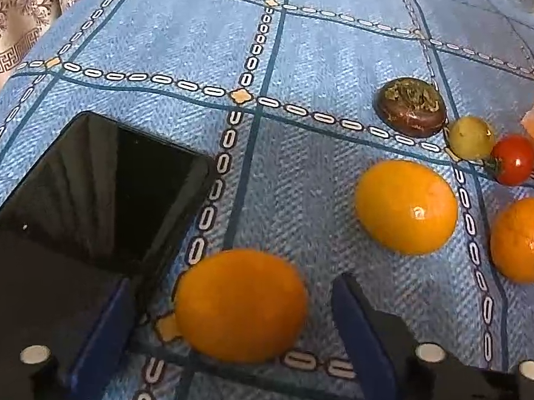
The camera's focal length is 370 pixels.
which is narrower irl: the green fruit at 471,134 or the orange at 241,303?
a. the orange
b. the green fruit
b
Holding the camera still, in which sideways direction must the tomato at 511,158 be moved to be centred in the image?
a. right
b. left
b
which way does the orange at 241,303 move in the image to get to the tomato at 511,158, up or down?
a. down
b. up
b
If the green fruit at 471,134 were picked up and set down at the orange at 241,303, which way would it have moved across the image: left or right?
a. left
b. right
a
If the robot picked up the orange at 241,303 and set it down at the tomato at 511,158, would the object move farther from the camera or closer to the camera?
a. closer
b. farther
b
